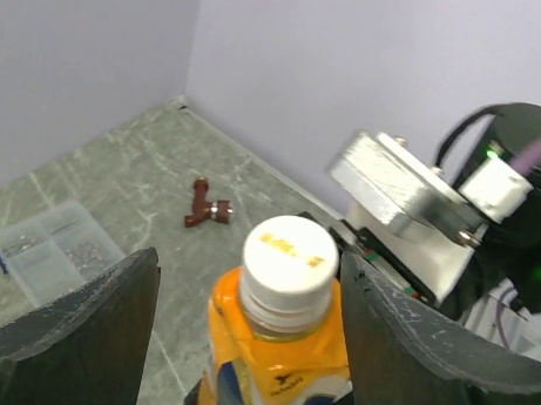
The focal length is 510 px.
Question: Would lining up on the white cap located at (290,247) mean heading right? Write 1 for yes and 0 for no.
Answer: 1

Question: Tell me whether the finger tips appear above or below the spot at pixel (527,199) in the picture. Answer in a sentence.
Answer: In the picture, the finger tips are below the spot at pixel (527,199).

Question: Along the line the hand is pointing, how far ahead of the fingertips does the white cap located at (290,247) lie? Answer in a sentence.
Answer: The forward offset of the white cap located at (290,247) from the gripper's fingertips along the approach axis is 1.0 centimetres.

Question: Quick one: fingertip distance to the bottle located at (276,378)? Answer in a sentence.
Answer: The gap between the jaw tips and the bottle located at (276,378) is about 4.7 centimetres.

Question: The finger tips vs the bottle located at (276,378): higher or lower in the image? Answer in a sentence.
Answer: In the image, the finger tips appear higher than the bottle located at (276,378).

